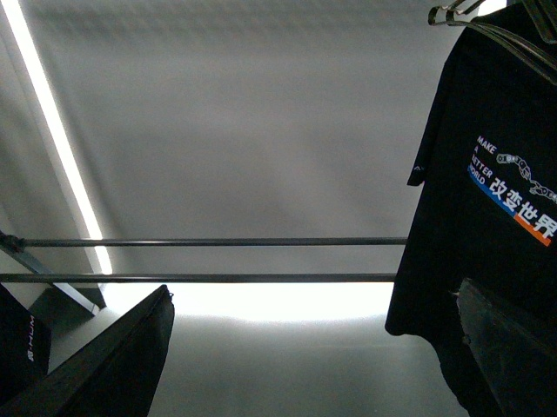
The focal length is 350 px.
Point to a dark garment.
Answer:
(24, 348)

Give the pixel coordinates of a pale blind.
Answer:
(261, 130)

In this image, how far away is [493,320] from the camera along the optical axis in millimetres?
84

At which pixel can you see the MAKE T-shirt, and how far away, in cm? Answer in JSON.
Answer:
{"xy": [495, 216], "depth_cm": 59.9}

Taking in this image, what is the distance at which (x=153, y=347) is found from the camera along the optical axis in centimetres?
8.7

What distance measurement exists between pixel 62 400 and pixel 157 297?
0.108ft

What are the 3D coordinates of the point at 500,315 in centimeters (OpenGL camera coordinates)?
(5.3, -2.5, -8.2)

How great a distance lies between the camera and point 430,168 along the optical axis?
0.71 metres

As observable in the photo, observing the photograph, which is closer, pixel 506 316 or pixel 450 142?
pixel 506 316

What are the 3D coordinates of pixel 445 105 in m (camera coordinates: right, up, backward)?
(0.317, 0.205, -0.656)

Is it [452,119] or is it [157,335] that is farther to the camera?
[452,119]

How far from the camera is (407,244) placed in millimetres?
793

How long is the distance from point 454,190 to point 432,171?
0.06 meters

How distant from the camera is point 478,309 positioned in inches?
3.54

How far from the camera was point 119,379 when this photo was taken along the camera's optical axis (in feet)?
0.24

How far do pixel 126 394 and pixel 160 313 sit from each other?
2.0cm

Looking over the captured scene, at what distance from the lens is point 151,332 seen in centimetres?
8.5

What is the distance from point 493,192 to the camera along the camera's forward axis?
1.953 feet

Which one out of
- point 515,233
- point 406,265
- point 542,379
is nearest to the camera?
point 542,379
